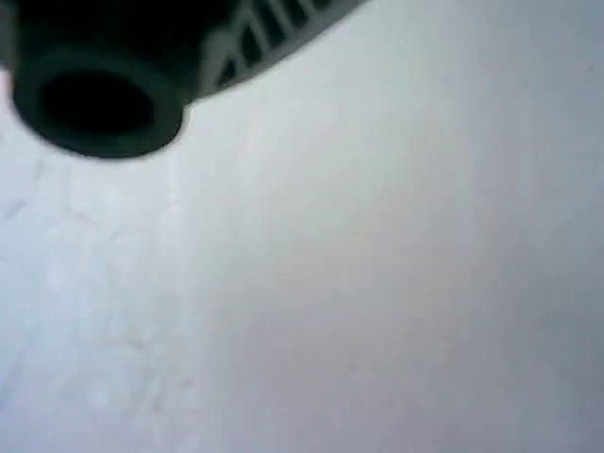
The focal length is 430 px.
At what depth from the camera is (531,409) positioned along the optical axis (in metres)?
0.224

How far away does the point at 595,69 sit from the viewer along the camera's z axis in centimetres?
21.5

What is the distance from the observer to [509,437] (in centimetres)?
22.5

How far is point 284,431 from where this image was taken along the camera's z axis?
0.753 feet

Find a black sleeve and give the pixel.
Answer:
[94,105]

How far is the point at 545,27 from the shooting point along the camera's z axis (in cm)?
21.6

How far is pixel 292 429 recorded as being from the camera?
0.752 feet
